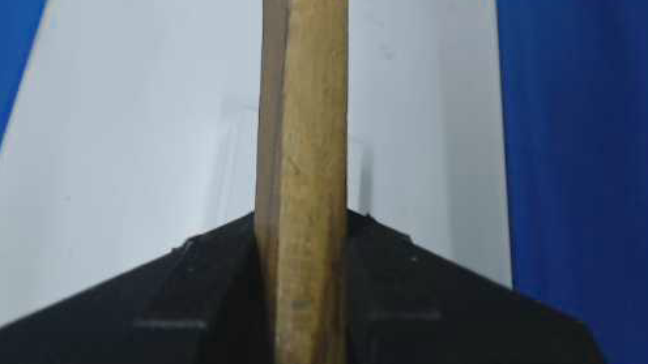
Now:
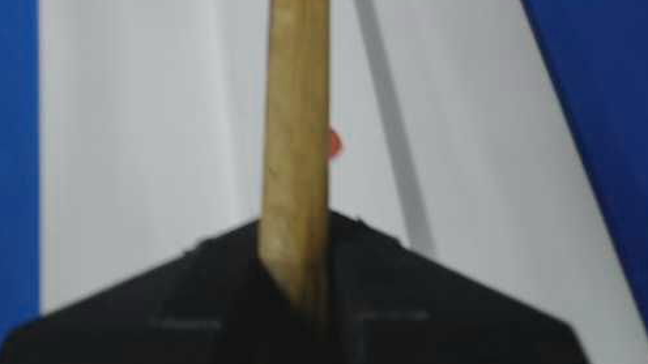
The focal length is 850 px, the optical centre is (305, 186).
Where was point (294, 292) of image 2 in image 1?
moved
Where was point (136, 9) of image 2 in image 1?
[84, 264]
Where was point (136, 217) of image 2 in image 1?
out of view
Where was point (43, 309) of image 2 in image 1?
out of view
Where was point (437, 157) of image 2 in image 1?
out of view
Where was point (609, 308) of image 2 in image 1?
out of view
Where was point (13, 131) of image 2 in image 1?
out of view
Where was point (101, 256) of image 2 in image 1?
out of view
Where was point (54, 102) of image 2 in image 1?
out of view
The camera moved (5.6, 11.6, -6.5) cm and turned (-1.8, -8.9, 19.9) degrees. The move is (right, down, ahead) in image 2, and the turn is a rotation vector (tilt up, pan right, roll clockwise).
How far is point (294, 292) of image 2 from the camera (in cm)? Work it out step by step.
Match in image 1: it moved, so can't triangulate
Depth ~ 11.5 cm
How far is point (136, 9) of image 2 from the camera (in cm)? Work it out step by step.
Match in image 1: (84, 264)
Lens distortion: small
With the camera's turn undone = (84, 264) rotated by (1.8, 8.9, -19.9) degrees = (252, 282)
Disparity in y = 282 - 9 = 273 px
Pixels from centre = 282 - 186 = 96 px
Depth = (focal length * move down - pixels from centre * move ahead) / disparity = (850 * 11.6 - 96 * (-6.5)) / 273 = (9860 - (-624)) / 273 = 10484 / 273 = 38.4 cm
